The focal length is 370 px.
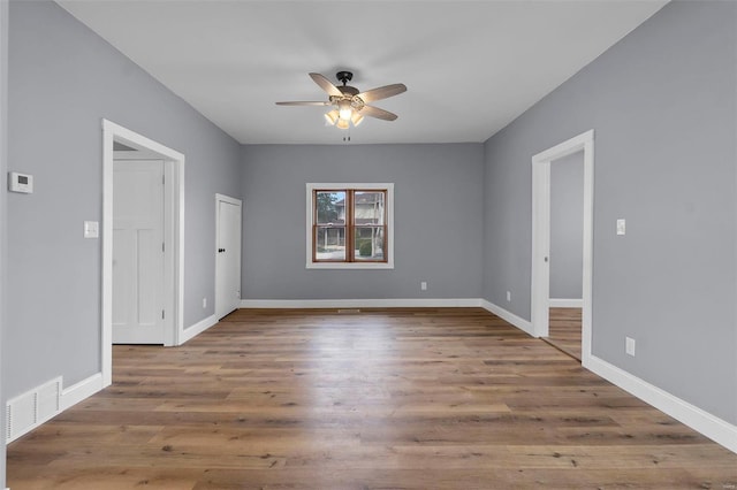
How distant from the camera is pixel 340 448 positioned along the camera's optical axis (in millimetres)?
2062

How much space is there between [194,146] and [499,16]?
3575 mm

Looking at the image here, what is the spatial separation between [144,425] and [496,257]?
4843mm

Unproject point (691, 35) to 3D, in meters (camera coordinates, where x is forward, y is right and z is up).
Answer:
(2.29, 2.03, 1.32)

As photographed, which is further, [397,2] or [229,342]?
[229,342]

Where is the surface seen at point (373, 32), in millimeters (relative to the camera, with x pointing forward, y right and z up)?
(2785, 39, 1619)

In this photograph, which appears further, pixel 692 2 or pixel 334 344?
pixel 334 344

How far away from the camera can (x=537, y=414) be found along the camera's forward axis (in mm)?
2455

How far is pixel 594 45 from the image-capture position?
9.80 ft

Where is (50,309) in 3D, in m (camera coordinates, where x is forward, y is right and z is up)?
(2.39, -2.08, -0.43)

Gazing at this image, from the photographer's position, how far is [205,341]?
4.25m

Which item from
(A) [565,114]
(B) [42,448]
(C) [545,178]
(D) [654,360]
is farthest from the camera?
(C) [545,178]

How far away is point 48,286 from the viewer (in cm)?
238

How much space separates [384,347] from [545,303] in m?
2.05

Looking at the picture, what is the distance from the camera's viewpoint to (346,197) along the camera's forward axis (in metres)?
6.30

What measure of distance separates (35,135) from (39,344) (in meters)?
1.32

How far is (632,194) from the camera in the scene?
278 centimetres

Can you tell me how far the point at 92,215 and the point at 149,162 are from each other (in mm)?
1411

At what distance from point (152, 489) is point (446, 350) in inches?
111

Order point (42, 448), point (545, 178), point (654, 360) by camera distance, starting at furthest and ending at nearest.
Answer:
point (545, 178) > point (654, 360) > point (42, 448)

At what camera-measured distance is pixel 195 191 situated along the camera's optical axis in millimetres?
4465

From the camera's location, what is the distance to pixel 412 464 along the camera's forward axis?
192 cm
